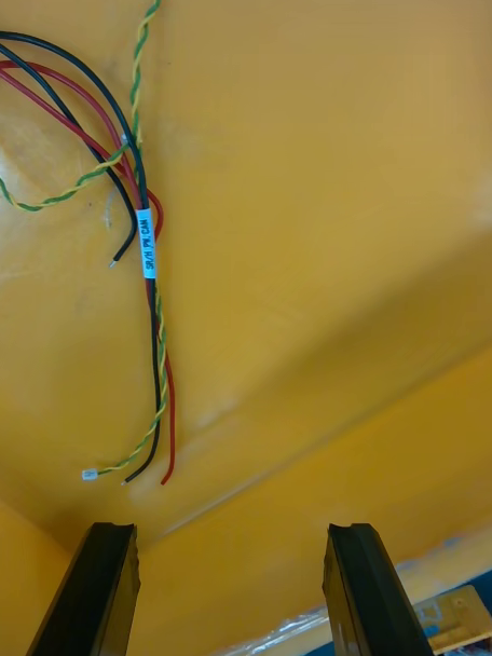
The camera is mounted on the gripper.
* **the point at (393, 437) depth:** 165 mm
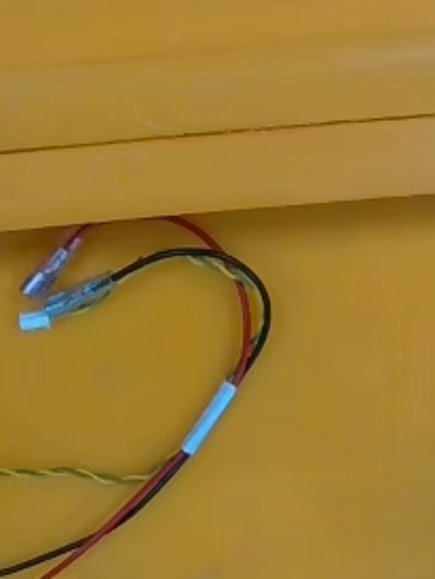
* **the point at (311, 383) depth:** 241 mm
